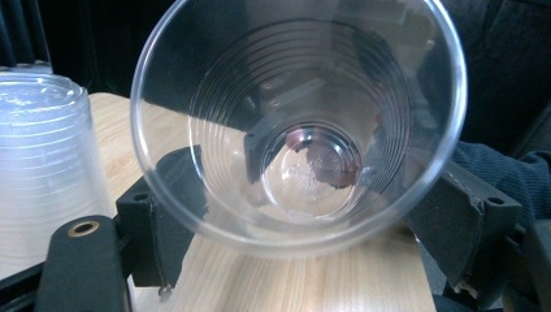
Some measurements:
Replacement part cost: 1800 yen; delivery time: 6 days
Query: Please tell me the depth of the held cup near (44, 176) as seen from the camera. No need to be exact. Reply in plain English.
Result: Measured from the camera, the held cup near (44, 176) is 13 centimetres away.
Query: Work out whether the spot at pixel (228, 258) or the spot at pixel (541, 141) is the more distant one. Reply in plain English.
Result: Comparing the spot at pixel (228, 258) with the spot at pixel (541, 141), the object at greater depth is the spot at pixel (541, 141).
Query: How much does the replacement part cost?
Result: The replacement part costs 1800 yen.
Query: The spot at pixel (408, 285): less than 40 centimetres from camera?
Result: Yes.
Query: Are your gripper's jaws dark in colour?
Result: Yes, they are dark
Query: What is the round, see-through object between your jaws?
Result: A clear plastic cup
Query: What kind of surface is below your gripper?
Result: A light wooden tabletop
